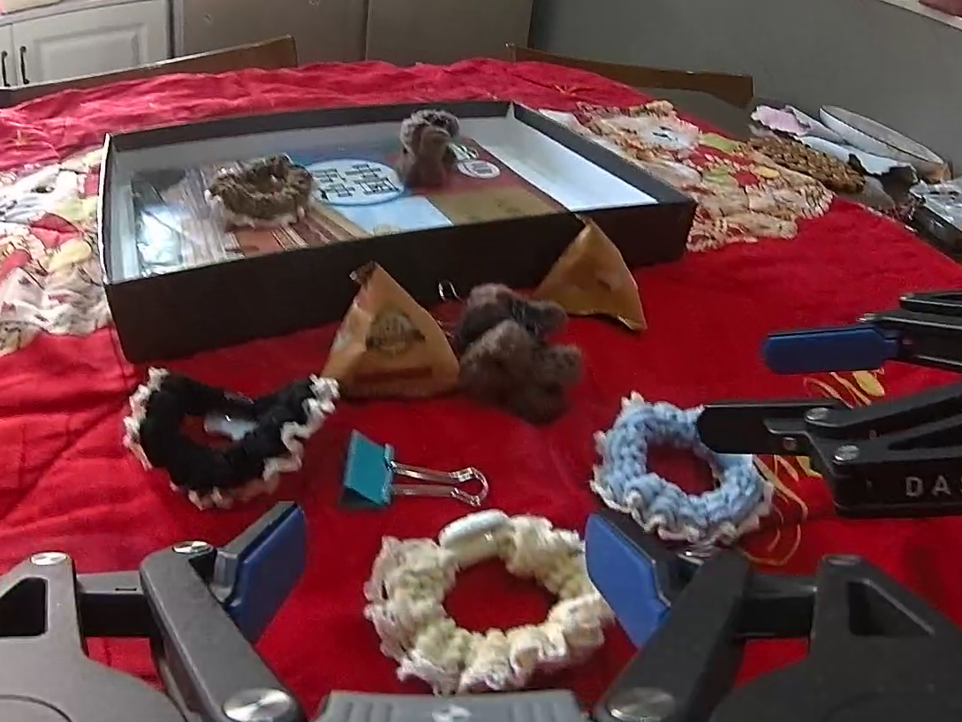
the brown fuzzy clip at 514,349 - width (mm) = 56
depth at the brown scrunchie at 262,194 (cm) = 36.2
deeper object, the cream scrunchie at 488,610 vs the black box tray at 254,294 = black box tray
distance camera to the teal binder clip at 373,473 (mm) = 218
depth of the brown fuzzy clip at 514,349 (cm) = 24.0
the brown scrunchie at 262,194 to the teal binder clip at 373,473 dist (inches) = 8.4
